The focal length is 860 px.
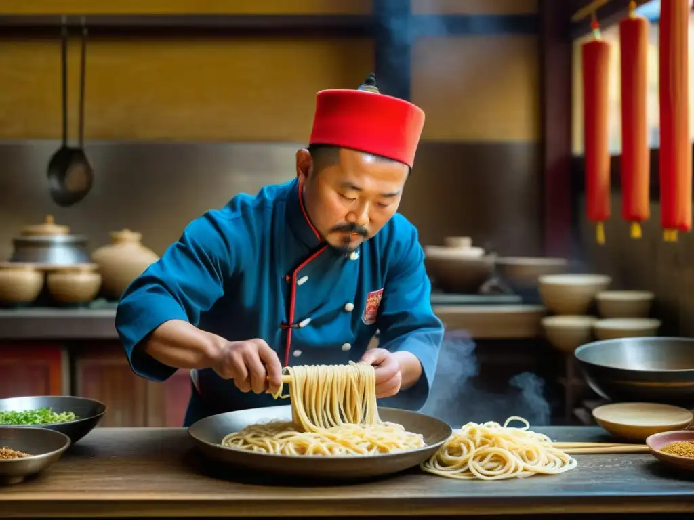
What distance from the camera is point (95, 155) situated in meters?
5.13

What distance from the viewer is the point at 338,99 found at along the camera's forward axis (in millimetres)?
2197

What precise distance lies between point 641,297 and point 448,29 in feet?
6.93

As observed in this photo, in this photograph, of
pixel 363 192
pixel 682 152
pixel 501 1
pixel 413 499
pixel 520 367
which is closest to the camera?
pixel 413 499

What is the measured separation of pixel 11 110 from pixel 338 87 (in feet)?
6.48

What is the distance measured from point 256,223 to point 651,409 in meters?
1.22

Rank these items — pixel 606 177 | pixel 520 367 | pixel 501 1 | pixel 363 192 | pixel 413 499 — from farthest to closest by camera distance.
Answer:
1. pixel 501 1
2. pixel 520 367
3. pixel 606 177
4. pixel 363 192
5. pixel 413 499

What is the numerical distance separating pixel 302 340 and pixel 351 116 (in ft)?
2.24

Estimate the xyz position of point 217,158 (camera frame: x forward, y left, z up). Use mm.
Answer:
(5191, 781, 610)

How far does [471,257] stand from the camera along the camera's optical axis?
4.50m

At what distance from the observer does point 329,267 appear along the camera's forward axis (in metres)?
2.44

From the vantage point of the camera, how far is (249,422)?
221cm

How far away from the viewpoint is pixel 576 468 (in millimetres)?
1975

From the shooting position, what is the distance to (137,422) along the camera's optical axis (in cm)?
420

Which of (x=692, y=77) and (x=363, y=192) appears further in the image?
(x=692, y=77)

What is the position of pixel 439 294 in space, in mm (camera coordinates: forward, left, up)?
(4547, -488, -180)

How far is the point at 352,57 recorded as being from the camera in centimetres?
524

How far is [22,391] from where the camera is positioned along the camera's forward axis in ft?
13.6

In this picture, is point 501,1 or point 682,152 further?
point 501,1

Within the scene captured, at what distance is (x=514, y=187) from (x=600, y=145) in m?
1.67

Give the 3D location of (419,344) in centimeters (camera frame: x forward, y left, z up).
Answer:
(235, -20, -23)

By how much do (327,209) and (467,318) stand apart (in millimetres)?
2252
